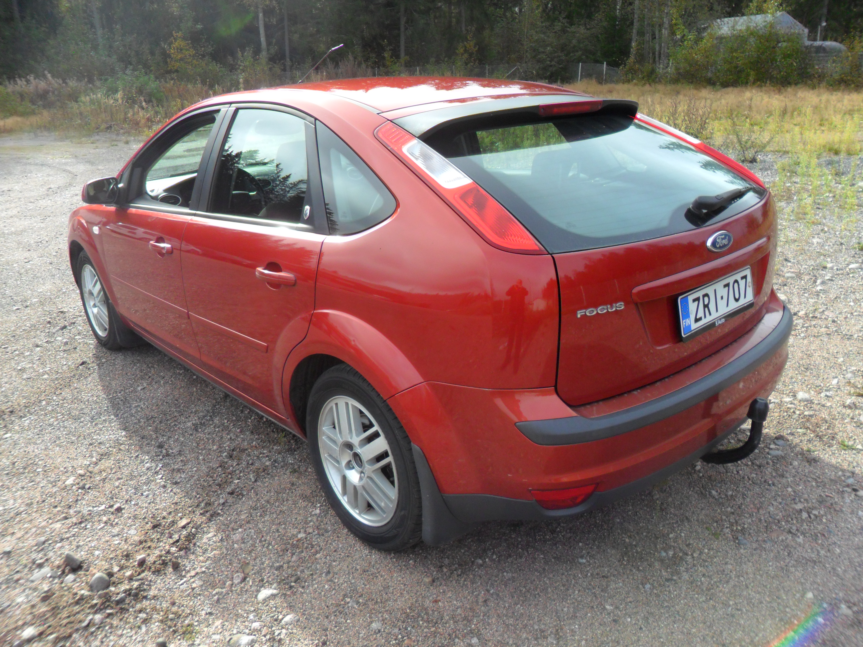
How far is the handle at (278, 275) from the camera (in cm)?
217.2
